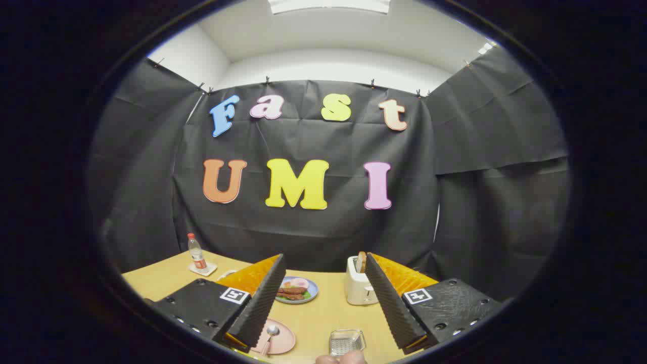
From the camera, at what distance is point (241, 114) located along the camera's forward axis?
940 mm

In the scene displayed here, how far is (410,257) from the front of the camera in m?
0.79

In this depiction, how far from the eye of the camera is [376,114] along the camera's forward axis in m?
1.02

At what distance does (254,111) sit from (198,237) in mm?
1057

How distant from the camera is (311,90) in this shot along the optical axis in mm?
1031

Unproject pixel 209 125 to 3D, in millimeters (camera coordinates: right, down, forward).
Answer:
(-890, -514, 892)

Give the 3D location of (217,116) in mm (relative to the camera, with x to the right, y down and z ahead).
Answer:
(-834, -591, 905)

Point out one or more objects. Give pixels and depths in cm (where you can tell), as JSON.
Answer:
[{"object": "wooden table", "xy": [323, 316]}, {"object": "wire cutlery holder", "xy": [347, 342]}, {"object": "bottle", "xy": [196, 253]}, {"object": "white toaster", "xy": [358, 287], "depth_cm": 40.0}, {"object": "pink plate", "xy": [283, 339]}]

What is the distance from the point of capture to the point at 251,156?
895mm

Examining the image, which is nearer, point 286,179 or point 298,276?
point 298,276

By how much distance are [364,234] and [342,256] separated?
0.601ft

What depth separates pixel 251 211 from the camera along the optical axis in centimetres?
82.2

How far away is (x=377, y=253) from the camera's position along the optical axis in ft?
2.73

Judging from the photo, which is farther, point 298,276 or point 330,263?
point 330,263

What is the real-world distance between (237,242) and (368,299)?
2.476 ft

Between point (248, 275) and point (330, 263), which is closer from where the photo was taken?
point (248, 275)

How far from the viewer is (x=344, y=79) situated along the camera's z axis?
3.555ft

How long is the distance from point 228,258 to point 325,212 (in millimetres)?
630
